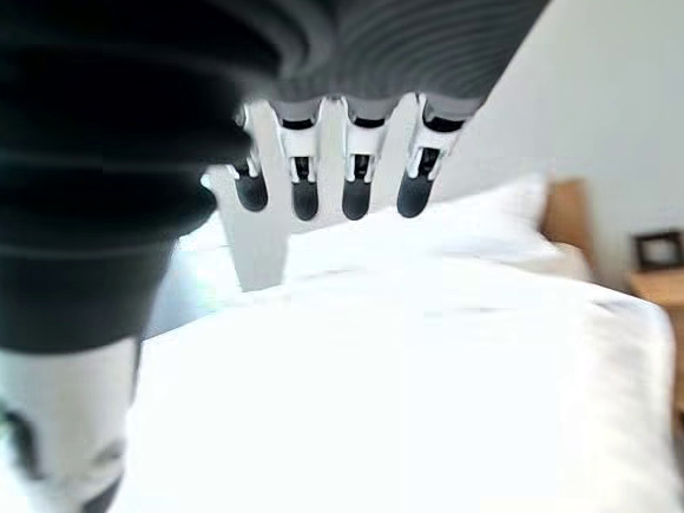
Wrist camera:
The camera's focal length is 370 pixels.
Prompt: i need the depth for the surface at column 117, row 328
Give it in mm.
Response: 63 mm

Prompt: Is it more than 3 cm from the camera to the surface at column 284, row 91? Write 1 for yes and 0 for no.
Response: 1

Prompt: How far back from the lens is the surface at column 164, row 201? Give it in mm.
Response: 60 mm

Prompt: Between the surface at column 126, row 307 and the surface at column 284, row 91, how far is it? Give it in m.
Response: 0.057 m

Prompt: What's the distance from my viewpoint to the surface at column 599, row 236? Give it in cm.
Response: 103.1 cm

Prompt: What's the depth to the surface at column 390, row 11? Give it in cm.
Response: 6.5 cm

